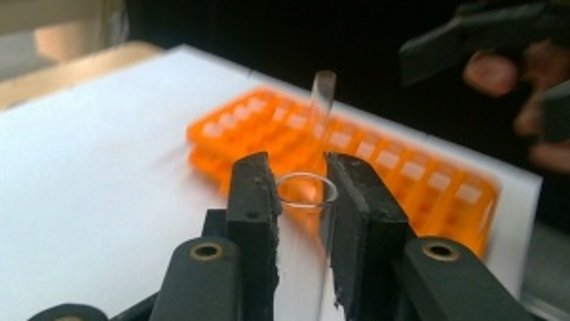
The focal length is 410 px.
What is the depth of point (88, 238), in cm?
30.3
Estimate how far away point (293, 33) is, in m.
1.214
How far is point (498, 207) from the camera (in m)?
0.385
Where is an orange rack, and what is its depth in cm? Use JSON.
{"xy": [263, 122], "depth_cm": 37.5}
